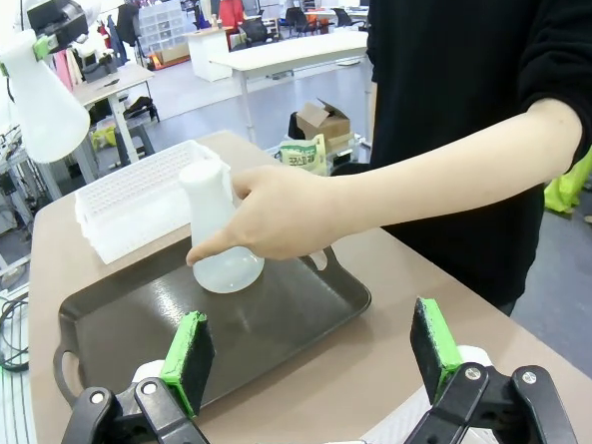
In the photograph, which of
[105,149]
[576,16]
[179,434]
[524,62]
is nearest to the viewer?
[179,434]

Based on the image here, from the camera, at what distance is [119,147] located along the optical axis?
2742 mm

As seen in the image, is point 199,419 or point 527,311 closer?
point 199,419

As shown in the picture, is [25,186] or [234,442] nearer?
[234,442]

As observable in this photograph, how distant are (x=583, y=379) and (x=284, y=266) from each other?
0.433 m

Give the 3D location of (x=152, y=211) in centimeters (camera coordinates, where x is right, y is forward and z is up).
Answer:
(-24.4, 58.1, 2.0)

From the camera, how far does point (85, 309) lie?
1.589ft

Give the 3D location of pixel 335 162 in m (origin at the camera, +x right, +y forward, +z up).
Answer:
(0.264, 2.375, 0.399)

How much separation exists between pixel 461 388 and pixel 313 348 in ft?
1.123

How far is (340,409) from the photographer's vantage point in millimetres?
337

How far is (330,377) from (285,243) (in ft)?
0.594

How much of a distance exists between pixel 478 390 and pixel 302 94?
435.2 cm

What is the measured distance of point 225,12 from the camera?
5.417m

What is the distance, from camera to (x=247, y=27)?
529.2 cm

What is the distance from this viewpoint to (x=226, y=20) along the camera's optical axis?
17.880 feet

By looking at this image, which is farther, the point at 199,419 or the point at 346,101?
the point at 346,101

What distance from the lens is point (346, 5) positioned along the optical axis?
619.2cm

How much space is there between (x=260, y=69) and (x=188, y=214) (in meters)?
1.316

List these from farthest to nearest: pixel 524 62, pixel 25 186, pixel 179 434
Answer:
pixel 25 186 → pixel 524 62 → pixel 179 434

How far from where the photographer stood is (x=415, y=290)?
1.490 feet

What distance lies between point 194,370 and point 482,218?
461 mm

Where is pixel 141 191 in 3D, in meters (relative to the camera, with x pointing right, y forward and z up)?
(-0.339, 0.743, 0.069)

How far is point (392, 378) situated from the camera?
0.357 metres
